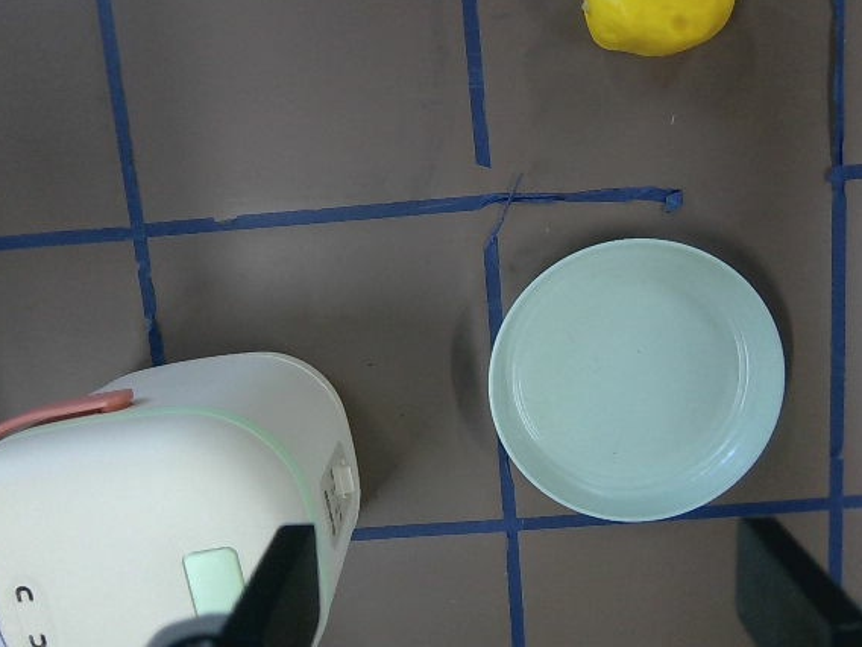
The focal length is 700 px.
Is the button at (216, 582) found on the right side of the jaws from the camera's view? No.
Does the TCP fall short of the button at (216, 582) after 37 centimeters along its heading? No.
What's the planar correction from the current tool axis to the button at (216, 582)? 13.3 centimeters to the left, 9.8 centimeters down.
